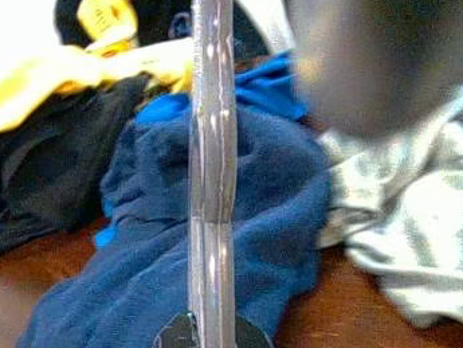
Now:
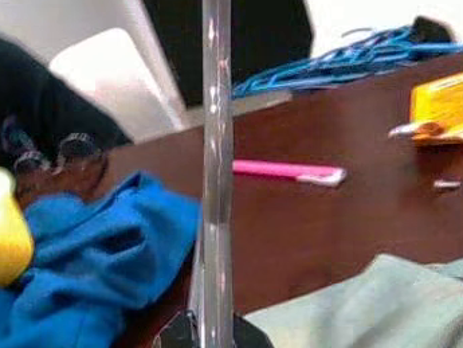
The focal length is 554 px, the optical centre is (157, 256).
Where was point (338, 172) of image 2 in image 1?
hidden
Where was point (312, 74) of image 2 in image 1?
hidden
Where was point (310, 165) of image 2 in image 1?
hidden
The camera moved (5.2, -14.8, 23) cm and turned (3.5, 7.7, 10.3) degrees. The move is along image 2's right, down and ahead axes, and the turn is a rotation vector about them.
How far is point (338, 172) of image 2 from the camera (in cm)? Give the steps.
Match in image 1: hidden, so can't triangulate
Depth by eye ≈ 37.0 cm
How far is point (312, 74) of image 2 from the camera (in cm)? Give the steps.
Match in image 1: hidden, so can't triangulate
Depth by eye ≈ 78.9 cm
